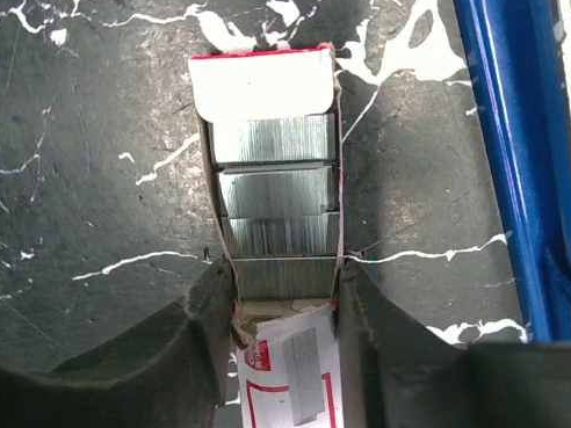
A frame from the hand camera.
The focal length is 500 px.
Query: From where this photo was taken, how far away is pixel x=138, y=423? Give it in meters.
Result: 0.066m
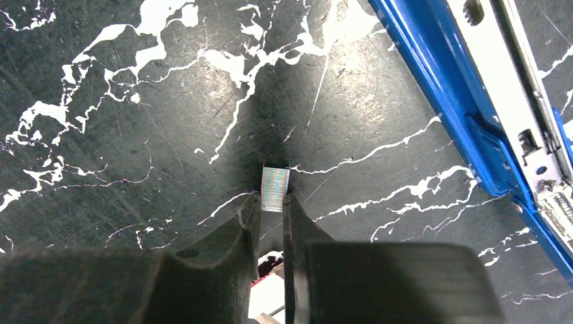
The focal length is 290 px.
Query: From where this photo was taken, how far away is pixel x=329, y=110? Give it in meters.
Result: 0.131m
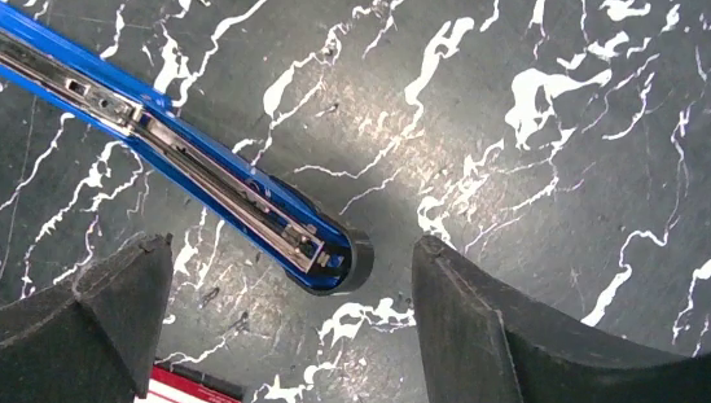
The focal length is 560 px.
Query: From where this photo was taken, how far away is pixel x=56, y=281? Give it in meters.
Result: 0.298m
